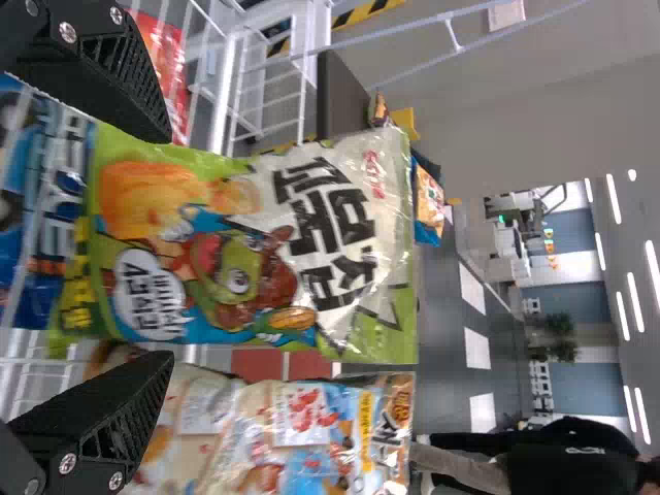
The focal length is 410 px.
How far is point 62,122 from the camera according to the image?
313 millimetres

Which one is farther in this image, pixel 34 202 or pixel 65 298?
pixel 34 202

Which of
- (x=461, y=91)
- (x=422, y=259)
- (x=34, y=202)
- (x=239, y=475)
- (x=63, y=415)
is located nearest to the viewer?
(x=63, y=415)

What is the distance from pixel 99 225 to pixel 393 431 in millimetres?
207

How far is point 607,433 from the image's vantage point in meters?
2.293

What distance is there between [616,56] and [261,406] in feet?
4.953

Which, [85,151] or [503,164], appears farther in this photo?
[503,164]

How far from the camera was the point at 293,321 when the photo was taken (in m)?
0.229

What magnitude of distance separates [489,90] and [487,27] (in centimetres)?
24.3

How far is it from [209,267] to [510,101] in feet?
4.732

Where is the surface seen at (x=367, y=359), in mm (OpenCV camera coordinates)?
(19, 65, 232)

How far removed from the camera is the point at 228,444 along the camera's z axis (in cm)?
20.4

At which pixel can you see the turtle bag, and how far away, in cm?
[246, 242], 23.5 cm

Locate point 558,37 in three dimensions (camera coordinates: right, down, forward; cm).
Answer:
(72.7, -67.7, 130.8)

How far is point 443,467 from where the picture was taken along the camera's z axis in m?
2.603

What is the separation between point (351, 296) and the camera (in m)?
0.230

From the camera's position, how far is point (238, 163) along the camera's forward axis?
0.284 meters

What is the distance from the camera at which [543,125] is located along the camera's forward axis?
1492 millimetres
